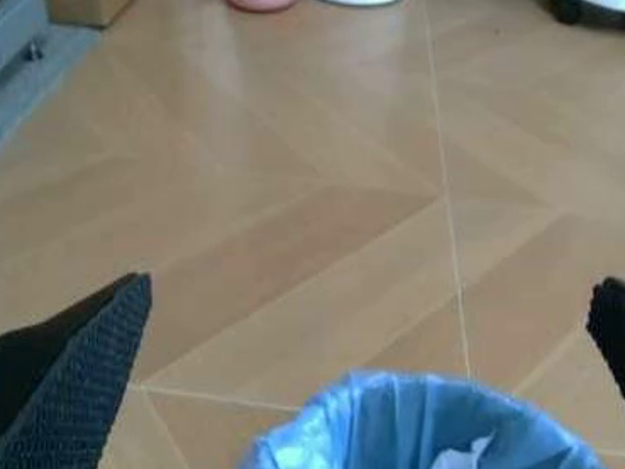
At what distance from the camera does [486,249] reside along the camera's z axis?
0.875 m

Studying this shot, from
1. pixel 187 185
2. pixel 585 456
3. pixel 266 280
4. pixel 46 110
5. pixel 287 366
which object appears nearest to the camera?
pixel 585 456

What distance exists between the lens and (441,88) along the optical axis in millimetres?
1248

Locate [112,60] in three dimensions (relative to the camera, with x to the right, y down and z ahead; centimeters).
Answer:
(-45.0, -29.3, 128.2)

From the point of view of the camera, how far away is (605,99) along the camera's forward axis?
4.128 feet

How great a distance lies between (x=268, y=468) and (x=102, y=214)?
701mm

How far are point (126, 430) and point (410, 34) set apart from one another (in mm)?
1098

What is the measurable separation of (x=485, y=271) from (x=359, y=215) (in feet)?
0.700

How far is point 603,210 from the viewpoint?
0.961 meters

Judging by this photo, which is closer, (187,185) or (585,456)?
(585,456)

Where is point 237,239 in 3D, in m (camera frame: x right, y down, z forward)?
(-0.115, 0.008, 0.869)

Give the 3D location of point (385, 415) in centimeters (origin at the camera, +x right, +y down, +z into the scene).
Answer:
(4.6, 8.6, 34.2)

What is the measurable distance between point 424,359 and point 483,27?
3.327ft

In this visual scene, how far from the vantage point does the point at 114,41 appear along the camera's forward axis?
53.03 inches

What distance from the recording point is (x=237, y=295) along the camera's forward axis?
0.787 meters

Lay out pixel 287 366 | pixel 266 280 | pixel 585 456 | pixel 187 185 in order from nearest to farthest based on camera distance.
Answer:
pixel 585 456, pixel 287 366, pixel 266 280, pixel 187 185

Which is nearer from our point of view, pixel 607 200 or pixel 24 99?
pixel 607 200

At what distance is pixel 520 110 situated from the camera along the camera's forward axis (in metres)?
1.198

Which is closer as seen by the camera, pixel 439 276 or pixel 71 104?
pixel 439 276

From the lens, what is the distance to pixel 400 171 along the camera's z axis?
3.338ft

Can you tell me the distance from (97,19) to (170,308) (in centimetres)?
83.2

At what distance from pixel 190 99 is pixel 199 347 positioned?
564 mm

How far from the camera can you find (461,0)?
1.641 metres
